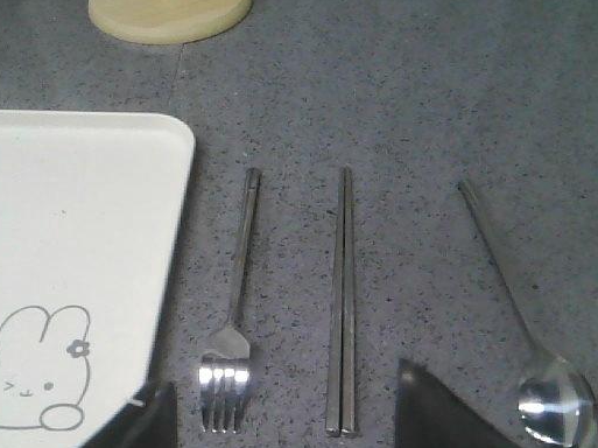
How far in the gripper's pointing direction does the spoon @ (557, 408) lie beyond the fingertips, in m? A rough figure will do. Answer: about 0.14 meters
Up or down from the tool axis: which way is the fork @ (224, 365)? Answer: down
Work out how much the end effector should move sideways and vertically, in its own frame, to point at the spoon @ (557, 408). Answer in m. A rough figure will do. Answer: right: 0.13 meters; down: 0.09 meters
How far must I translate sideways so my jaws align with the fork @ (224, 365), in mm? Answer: left: 31 millimeters
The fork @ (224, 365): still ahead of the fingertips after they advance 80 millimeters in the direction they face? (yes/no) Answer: yes
